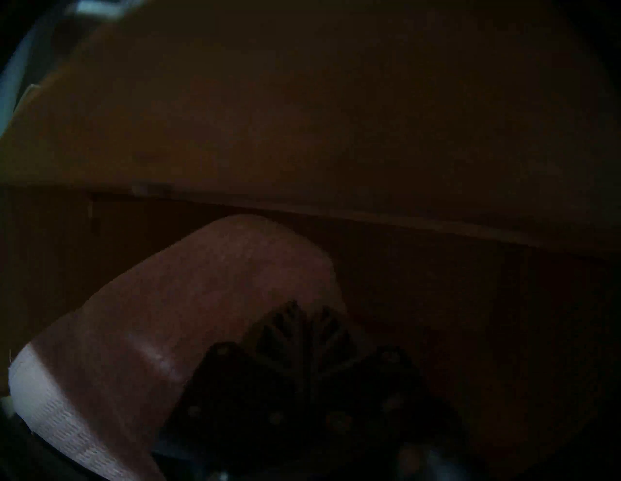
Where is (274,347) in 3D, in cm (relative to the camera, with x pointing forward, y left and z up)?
(8.7, 1.2, -4.1)

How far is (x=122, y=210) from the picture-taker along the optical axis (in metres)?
0.195

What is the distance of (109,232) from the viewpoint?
18.5 centimetres

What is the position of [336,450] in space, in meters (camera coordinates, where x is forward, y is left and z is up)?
(0.042, -0.006, -0.044)

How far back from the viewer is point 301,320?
99 millimetres

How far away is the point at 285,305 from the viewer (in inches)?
4.11

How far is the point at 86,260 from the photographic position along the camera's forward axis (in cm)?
16.7

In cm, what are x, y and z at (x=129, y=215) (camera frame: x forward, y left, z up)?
(20.2, 16.5, 2.1)

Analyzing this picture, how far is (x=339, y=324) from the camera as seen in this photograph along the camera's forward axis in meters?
0.098

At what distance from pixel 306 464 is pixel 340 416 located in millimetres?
14

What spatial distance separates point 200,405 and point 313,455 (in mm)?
30

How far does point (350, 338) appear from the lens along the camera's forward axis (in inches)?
3.43

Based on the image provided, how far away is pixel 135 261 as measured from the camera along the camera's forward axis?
213 mm

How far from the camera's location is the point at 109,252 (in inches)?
7.34
